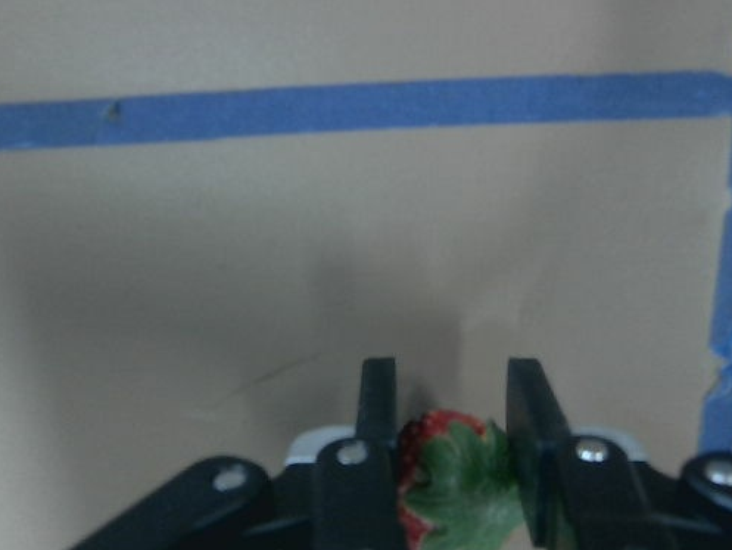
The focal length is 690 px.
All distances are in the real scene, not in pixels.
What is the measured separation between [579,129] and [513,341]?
5.1 centimetres

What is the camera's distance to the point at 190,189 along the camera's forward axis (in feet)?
0.501

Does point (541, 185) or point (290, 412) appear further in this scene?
point (290, 412)

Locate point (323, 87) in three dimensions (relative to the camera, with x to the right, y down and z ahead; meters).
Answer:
(-0.009, -0.039, 0.144)

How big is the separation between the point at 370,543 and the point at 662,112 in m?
0.108

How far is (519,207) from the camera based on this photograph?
15.1 cm

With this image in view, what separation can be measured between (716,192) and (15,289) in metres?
0.160

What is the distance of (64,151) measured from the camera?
0.495 ft

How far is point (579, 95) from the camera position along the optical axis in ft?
0.467

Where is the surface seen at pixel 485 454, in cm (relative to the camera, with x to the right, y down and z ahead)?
(2.4, 3.6, 14.0)

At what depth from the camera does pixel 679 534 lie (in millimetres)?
86

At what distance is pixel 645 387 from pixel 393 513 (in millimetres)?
96

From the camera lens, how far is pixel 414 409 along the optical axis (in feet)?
0.553

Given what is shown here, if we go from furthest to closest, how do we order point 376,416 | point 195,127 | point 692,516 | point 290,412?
1. point 290,412
2. point 195,127
3. point 376,416
4. point 692,516

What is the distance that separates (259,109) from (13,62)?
5.1 centimetres

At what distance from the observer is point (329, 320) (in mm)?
162

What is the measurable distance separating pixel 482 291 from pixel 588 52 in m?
0.057

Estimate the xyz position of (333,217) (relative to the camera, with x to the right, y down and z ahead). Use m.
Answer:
(-0.007, -0.013, 0.153)

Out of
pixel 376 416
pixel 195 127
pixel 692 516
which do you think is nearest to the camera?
pixel 692 516

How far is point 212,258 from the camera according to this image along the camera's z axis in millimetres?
158

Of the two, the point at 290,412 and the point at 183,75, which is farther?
the point at 290,412

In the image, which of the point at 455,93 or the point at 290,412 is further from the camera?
the point at 290,412

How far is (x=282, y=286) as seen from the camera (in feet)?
0.523
